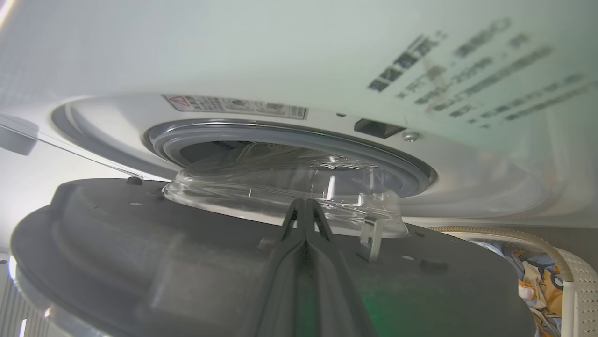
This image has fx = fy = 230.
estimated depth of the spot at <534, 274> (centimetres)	33.7
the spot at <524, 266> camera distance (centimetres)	35.1
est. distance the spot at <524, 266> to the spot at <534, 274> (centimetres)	1.6
